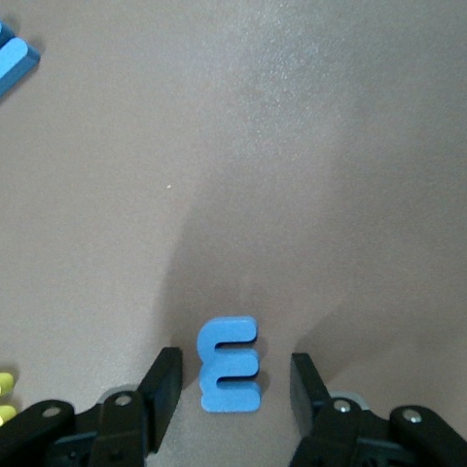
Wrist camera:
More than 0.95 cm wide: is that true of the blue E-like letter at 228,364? Yes
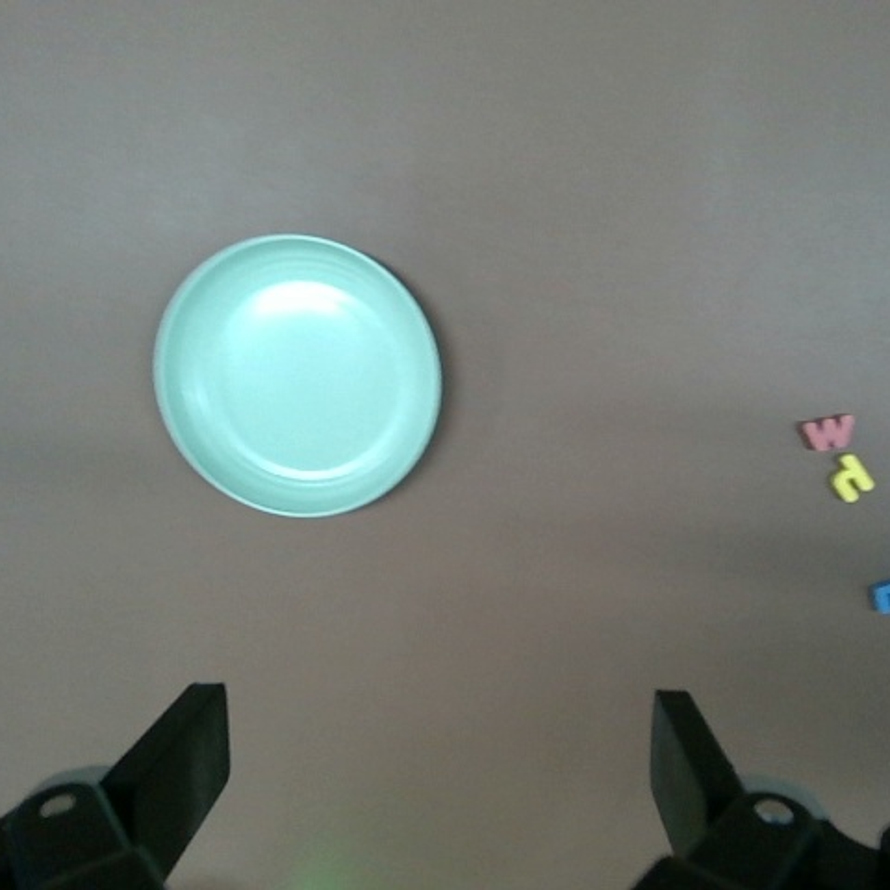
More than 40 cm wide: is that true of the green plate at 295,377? No
